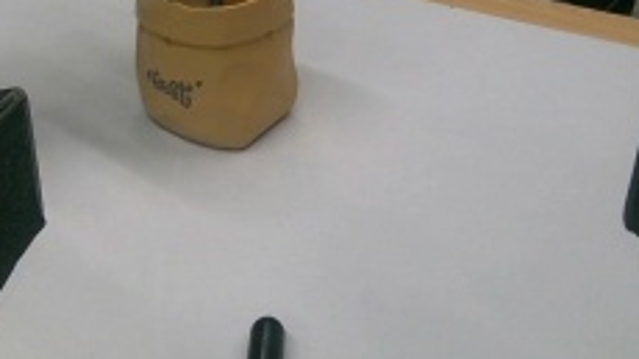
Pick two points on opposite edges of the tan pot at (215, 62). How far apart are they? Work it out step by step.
Physical size: about 7.4 cm
Opposite edges: (137, 51), (290, 51)
Size in the image = 290 - 137 = 153 px
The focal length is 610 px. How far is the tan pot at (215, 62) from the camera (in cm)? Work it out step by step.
Depth = focal length * physical size / size in the image = 610 * 7.4 / 153 = 29.5 cm
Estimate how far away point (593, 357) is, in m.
0.196
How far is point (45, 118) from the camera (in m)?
0.332
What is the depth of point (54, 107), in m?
0.341
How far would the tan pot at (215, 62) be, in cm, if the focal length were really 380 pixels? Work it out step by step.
Depth = focal length * physical size / size in the image = 380 * 7.4 / 153 = 18.4 cm
